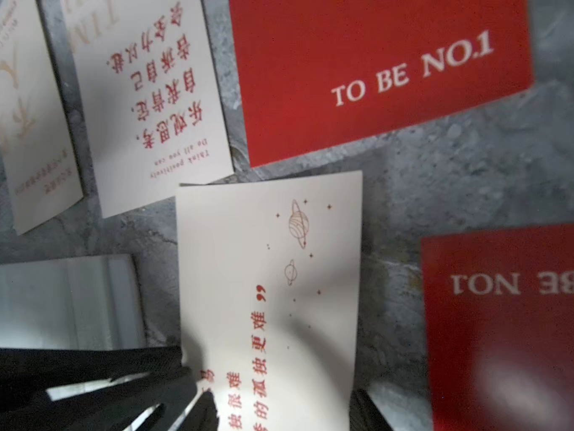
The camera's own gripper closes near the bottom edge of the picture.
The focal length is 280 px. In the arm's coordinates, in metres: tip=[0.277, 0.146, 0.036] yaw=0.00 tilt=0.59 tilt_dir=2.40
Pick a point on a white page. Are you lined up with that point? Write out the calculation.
White page: at (249, 254)
Going straight down, the gripper lands at: (314, 371)
Offset right in the image ≈ -0.031 m
Offset up in the image ≈ 0.045 m
Image right, in the arm's axes = (cos(yaw), sin(yaw)) = (cos(0.00), sin(0.00)) = (1.000, 0.000)
Image up, in the arm's axes = (-sin(yaw), cos(yaw)) = (0.000, 1.000)
Move = offset right × image right + offset up × image up = -0.031 × (1.000, 0.000) + 0.045 × (0.000, 1.000) = (-0.031, 0.045) m
Goal = tip + move = (0.277, 0.146) + (-0.031, 0.045) = (0.246, 0.191) m
Distance to move = √((-0.031)² + 0.045²) = 0.055 m
Lined up (within 0.02 m)? 0.055 ≥ 0.02, so no
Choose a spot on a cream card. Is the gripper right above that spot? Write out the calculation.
Cream card: at (7, 48)
Going straight down, the gripper lands at: (314, 371)
Offset right in the image ≈ -0.232 m
Offset up in the image ≈ 0.173 m
Image right, in the arm's axes = (cos(yaw), sin(yaw)) = (cos(0.00), sin(0.00)) = (1.000, 0.000)
Image up, in the arm's axes = (-sin(yaw), cos(yaw)) = (0.000, 1.000)
Move = offset right × image right + offset up × image up = -0.232 × (1.000, 0.000) + 0.173 × (0.000, 1.000) = (-0.232, 0.173) m
Goal = tip + move = (0.277, 0.146) + (-0.232, 0.173) = (0.045, 0.319) m
Distance to move = √((-0.232)² + 0.173²) = 0.289 m
Lined up (within 0.02 m)? 0.289 ≥ 0.02, so no
